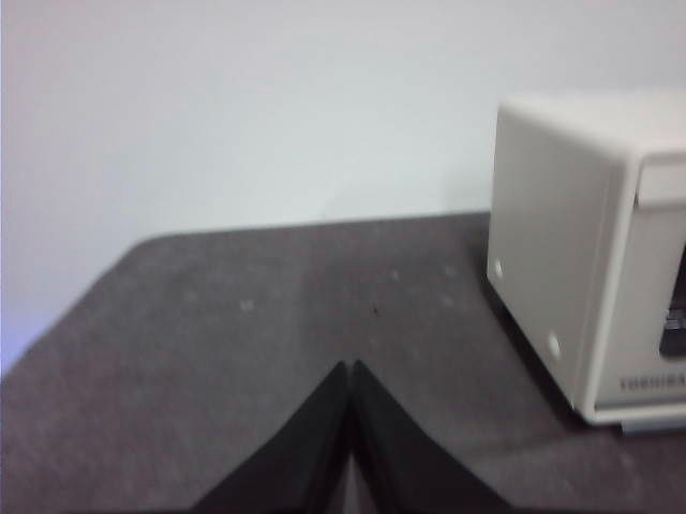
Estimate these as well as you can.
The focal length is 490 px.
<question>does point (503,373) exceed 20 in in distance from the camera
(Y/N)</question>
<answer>N</answer>
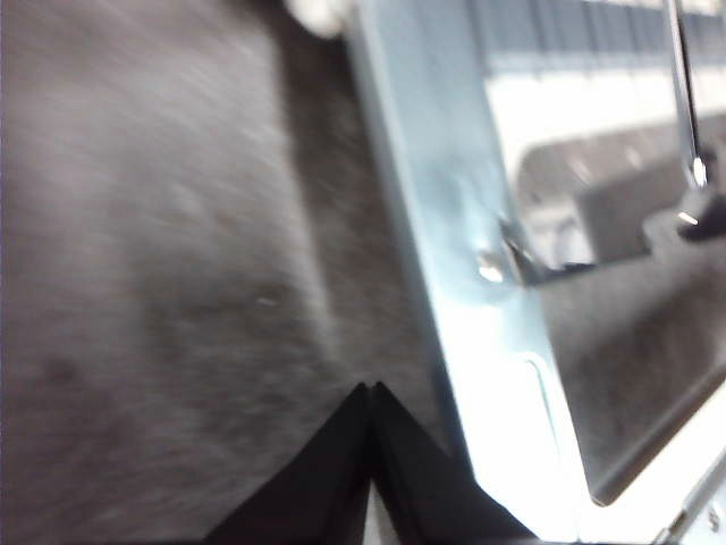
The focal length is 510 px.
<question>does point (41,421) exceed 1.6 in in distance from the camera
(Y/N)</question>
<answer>Y</answer>
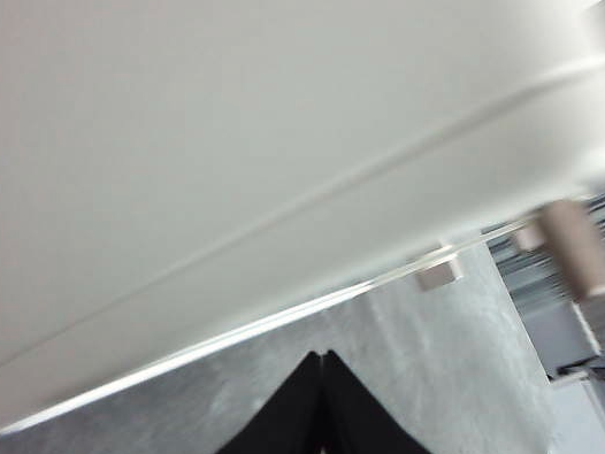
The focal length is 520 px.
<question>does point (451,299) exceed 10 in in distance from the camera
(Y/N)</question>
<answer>Y</answer>
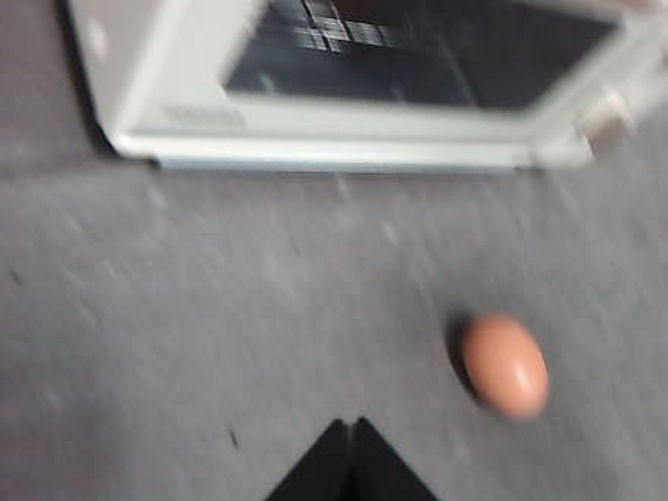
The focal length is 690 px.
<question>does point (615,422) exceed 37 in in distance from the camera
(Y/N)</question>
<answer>N</answer>
